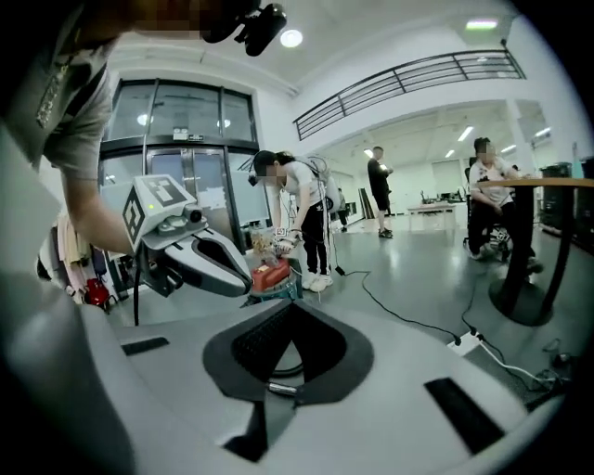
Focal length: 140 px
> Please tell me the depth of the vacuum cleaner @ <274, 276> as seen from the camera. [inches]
31.0 inches
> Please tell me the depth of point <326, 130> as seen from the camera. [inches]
125.3 inches
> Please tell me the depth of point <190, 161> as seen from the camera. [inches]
89.7 inches
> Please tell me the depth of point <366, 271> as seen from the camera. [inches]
56.9 inches
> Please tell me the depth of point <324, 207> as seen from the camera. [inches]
47.2 inches
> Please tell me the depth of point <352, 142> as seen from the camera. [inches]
118.6 inches
